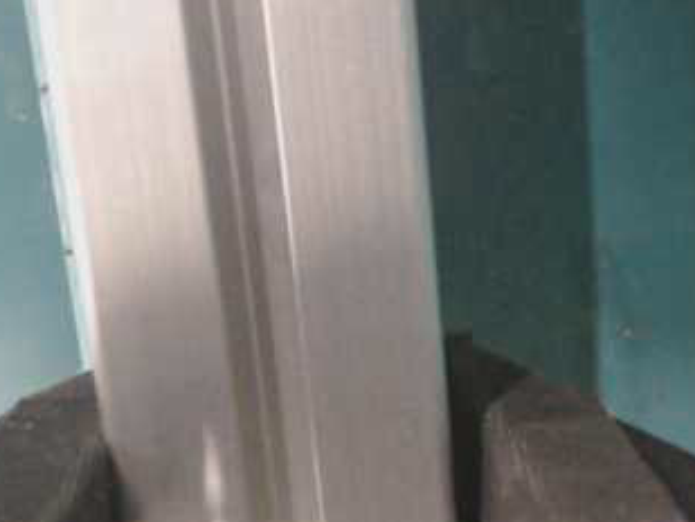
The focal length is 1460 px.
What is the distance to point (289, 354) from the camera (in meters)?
0.125

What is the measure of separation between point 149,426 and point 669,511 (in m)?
0.044

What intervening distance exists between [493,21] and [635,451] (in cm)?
6.9

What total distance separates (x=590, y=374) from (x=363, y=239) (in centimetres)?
6.6

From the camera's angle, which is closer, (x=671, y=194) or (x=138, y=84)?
(x=138, y=84)

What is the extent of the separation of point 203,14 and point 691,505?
0.174 ft

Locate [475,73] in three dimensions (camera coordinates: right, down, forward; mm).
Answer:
(14, -21, 169)

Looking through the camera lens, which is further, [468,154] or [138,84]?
[468,154]

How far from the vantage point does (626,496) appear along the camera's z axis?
0.105 metres

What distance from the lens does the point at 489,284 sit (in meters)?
0.180

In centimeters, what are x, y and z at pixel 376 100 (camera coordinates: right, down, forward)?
(0.2, -1.3, 12.0)

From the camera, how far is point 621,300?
0.173 metres

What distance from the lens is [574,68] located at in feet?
0.546

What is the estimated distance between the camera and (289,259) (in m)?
0.123

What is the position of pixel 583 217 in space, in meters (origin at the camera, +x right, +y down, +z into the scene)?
(0.027, -0.005, 0.170)

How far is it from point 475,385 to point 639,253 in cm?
4.6

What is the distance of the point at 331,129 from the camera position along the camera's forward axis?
12.0 cm

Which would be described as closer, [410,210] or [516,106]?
[410,210]

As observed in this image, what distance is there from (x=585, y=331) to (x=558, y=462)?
0.064 metres

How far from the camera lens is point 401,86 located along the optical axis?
0.120m

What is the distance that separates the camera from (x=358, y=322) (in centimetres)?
12.3
